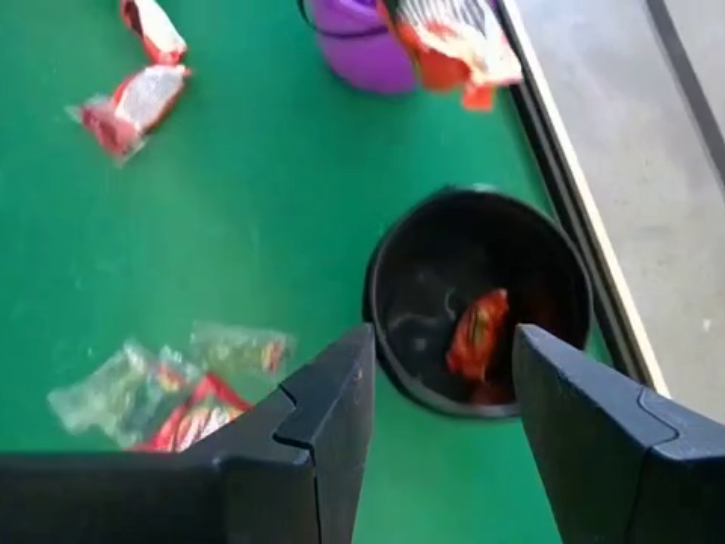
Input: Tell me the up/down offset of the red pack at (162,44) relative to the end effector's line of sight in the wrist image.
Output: Up 8.8 centimeters
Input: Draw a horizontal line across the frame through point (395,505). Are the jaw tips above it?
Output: Yes
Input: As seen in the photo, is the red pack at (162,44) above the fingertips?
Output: Yes
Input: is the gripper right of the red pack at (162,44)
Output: Yes
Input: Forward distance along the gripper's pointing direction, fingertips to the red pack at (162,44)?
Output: 37.1 centimeters
